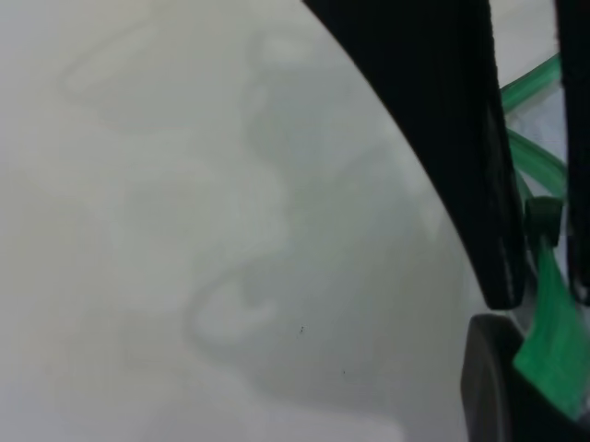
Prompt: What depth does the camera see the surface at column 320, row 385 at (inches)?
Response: About 10.8 in from the camera.

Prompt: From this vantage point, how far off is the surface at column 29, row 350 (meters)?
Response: Looks like 0.303 m.

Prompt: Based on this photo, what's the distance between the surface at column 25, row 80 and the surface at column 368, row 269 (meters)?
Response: Around 0.284 m.

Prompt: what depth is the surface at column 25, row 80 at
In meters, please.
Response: The surface at column 25, row 80 sits about 0.406 m away.

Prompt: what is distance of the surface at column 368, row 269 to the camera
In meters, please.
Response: Its depth is about 0.303 m.

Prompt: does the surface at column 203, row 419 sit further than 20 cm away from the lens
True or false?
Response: True.

